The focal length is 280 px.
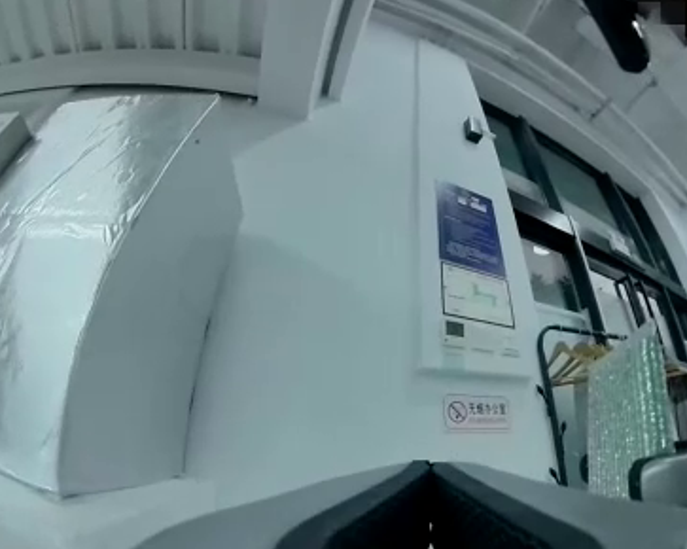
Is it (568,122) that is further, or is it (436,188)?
(568,122)

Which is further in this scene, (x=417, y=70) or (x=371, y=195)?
(x=417, y=70)

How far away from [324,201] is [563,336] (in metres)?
1.101

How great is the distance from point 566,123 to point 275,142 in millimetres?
3873

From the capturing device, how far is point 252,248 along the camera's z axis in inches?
35.56

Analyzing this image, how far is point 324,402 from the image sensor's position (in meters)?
0.703

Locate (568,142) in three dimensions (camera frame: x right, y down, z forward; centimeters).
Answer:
(297.0, -202.5, 310.1)

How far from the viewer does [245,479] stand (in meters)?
0.568

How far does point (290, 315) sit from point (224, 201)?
338 millimetres

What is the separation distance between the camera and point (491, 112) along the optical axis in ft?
9.892

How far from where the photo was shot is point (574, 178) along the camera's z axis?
3.014 m

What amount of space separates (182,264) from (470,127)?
66.19 inches

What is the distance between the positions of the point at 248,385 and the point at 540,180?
2983 mm

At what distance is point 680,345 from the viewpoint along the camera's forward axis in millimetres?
1702

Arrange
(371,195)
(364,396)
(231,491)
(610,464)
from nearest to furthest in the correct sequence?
(610,464), (231,491), (364,396), (371,195)

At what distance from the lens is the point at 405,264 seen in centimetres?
99.6

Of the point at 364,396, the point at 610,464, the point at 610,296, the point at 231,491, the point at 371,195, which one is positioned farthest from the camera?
the point at 610,296

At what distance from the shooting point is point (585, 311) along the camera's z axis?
1.561m

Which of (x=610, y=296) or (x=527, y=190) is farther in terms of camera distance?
(x=527, y=190)

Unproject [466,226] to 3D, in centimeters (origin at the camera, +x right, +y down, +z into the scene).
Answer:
(50.2, -21.7, 112.6)

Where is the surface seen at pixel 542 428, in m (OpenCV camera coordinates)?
(0.658, 0.524, 0.717)

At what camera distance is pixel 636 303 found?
1759mm

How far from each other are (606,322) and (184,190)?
2.556m
